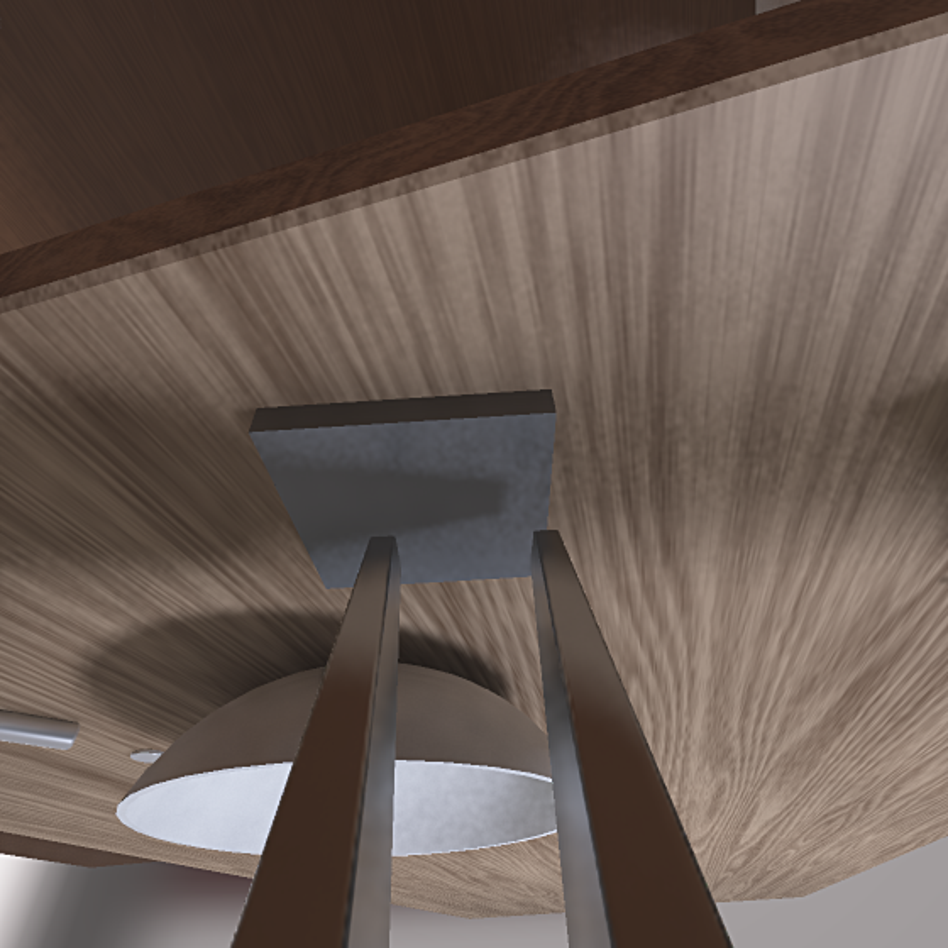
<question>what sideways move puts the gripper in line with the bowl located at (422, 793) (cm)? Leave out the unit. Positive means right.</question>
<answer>-2.5</answer>
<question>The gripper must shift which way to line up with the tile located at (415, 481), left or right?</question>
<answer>left</answer>
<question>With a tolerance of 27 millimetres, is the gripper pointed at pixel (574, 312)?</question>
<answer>no</answer>
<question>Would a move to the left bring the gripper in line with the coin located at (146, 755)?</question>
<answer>yes</answer>
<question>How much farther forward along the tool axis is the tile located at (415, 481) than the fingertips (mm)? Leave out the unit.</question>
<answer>15</answer>
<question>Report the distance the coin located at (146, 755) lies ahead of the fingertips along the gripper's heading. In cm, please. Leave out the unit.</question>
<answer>2.2</answer>
